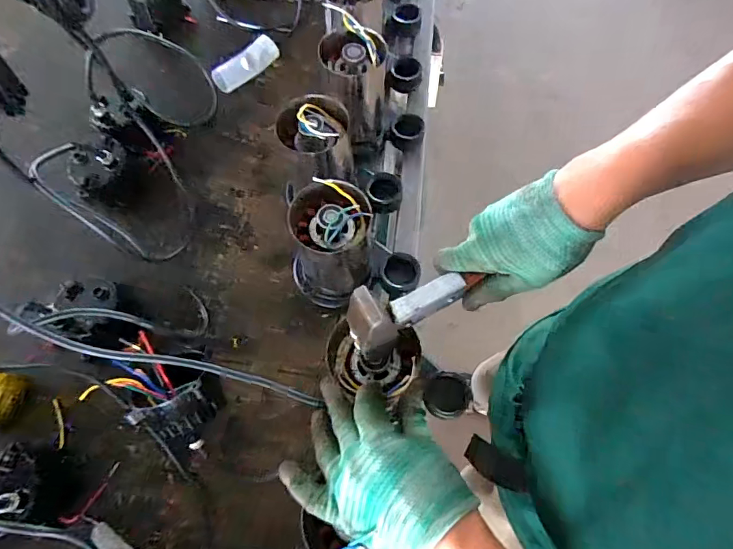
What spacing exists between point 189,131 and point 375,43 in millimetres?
339

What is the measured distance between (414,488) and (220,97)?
27.07 inches

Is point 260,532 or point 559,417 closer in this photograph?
point 559,417

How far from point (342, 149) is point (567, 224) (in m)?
0.319

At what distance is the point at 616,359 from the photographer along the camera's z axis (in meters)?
0.296

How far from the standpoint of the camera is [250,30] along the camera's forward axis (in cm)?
84.4

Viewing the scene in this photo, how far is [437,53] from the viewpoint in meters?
1.005

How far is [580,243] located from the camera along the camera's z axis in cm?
35.1

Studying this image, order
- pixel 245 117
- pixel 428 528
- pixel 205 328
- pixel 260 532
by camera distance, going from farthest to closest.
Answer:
pixel 245 117, pixel 205 328, pixel 260 532, pixel 428 528

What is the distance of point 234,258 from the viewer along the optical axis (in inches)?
25.97

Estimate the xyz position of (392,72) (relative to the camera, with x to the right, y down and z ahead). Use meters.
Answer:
(0.044, -0.337, 0.750)

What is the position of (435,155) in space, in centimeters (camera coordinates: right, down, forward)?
(36.5, -62.4, 237.3)

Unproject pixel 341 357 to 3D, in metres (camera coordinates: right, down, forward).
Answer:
(-0.025, 0.084, 0.459)

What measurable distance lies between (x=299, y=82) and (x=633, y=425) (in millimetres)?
733

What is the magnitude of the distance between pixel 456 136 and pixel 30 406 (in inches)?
89.98

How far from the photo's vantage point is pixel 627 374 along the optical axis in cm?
28.3

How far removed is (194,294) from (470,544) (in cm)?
46.8

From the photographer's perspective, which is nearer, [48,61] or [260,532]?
[260,532]

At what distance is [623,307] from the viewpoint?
0.302m

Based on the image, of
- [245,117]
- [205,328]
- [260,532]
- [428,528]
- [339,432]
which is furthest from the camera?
[245,117]

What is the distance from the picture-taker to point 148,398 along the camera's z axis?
52.9 centimetres

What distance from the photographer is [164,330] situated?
600 millimetres
